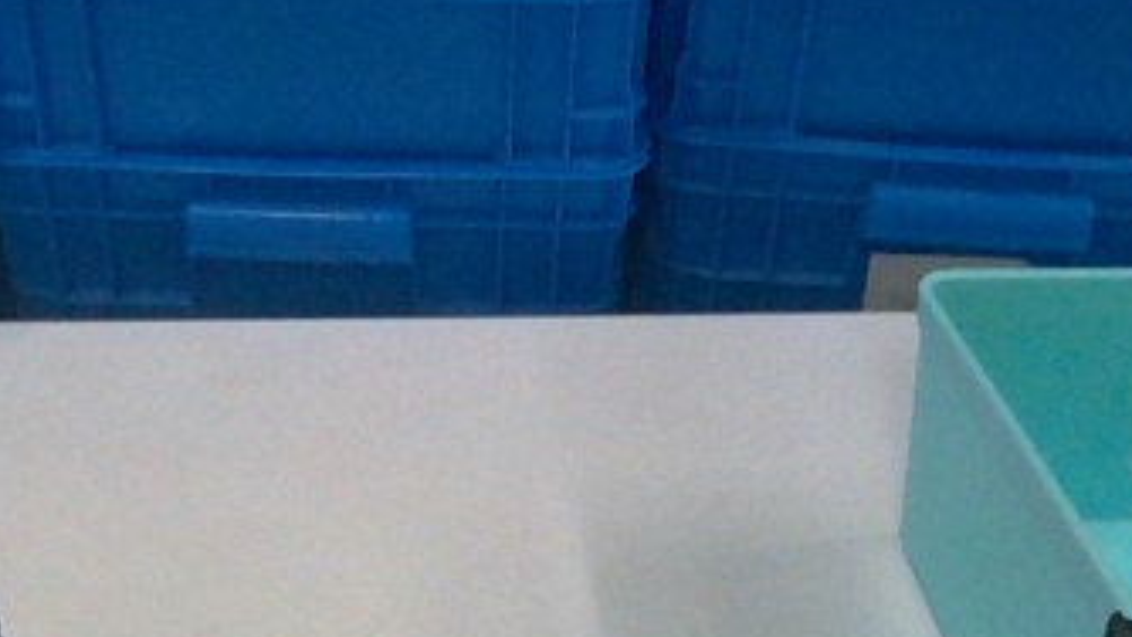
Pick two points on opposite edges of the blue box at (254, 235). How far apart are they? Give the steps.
Actual size ≈ 29.1 cm
Edge pixels: (4, 233), (621, 240)
Size in pixels = √((621 - 4)² + (240 - 233)²) = 617 px
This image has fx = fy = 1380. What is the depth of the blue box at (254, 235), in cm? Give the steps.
Depth = focal length × actual size / size in pixels = 1380 × 29.1 / 617 = 65.1 cm
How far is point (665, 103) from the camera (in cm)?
65.9
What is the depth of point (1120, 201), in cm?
65.1
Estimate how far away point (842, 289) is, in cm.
68.8
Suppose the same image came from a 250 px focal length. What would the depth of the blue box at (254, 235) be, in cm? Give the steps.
Depth = focal length × actual size / size in pixels = 250 × 29.1 / 617 = 11.8 cm
